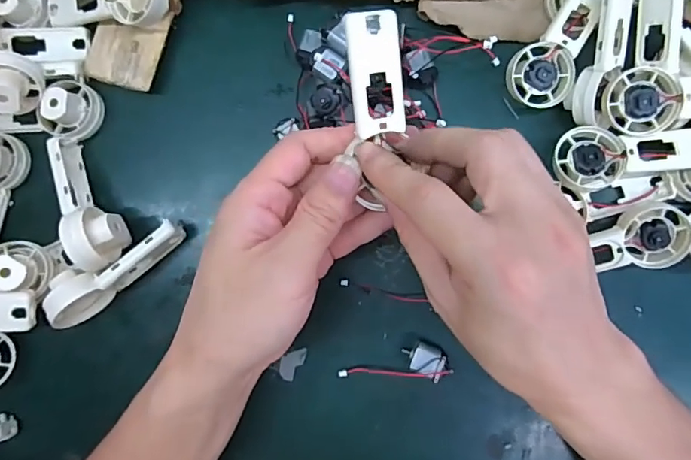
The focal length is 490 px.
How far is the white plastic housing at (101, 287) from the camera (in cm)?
31.7
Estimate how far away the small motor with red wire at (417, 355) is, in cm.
31.3
